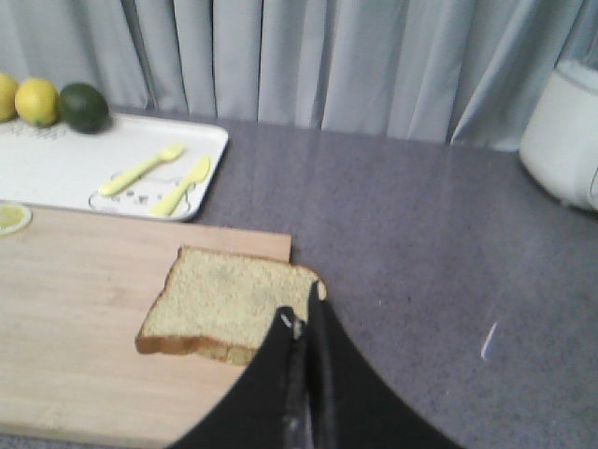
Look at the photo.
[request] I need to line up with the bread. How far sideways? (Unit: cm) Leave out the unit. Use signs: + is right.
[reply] -7.0
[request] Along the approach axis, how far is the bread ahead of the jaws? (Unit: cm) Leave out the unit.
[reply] 22.6
